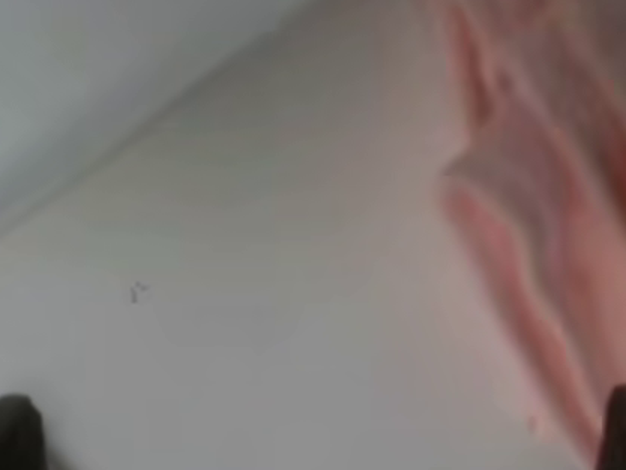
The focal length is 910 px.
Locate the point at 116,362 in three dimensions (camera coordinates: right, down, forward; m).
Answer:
(-0.035, 0.022, 0.161)

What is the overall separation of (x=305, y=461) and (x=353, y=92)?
0.240 feet

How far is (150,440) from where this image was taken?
168mm

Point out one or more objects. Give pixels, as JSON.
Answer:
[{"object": "pink towel", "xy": [608, 185]}]

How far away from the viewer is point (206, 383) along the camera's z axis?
0.554 feet

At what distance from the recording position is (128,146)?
15.2cm

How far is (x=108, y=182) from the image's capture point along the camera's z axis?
0.152 m

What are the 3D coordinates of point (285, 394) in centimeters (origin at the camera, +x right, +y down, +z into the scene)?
(-0.5, 3.1, 17.7)

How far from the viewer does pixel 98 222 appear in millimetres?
153

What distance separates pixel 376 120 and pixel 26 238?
6.6cm

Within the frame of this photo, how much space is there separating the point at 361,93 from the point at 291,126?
0.048ft

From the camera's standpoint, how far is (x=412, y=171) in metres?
0.175

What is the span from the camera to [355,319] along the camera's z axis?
178 millimetres

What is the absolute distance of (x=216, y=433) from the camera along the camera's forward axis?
0.173m

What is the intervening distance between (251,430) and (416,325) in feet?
0.127
